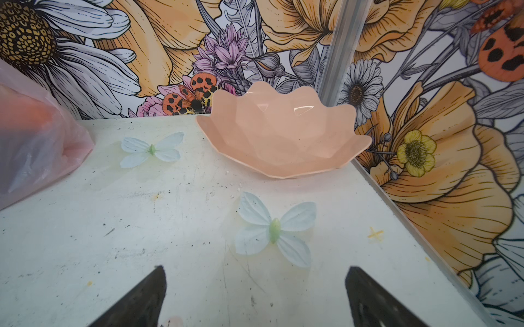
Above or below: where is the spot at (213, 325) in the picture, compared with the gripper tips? Below.
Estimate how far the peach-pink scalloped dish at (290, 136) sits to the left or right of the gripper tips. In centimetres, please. 6.7 cm to the right.
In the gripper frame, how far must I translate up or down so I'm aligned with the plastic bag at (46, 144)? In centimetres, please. 1.0 cm up.
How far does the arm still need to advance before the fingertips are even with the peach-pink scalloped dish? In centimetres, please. 27.6 cm.
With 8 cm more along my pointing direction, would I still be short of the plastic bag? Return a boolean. True
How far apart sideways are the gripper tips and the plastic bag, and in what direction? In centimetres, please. 27.8 cm to the left.
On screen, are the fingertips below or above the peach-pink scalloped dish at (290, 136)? Below.
